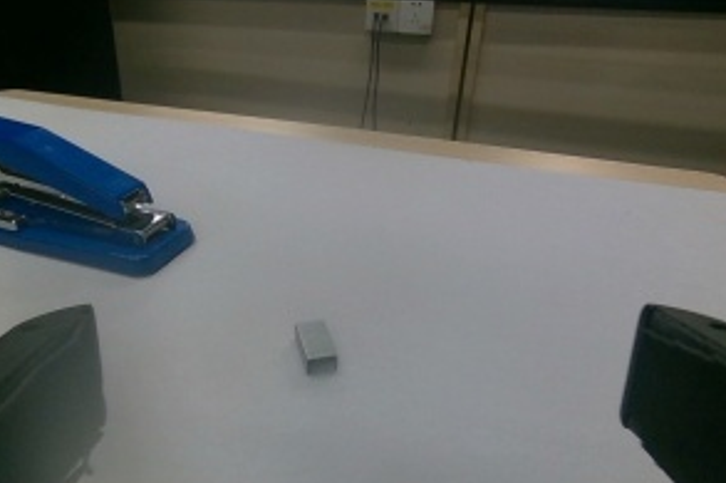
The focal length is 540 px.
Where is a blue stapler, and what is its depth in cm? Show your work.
Location: (65, 209)
Endpoints: (59, 256), (85, 153)
Span in the image = √((85 − 59)² + (256 − 153)²) = 106 px
Actual span ≈ 5.7 cm
Distance from the camera = focal length × actual span / span in the image = 540 × 5.7 / 106 = 29.0 cm
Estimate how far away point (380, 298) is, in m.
0.258
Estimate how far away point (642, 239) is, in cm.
30.4
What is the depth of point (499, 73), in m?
1.373
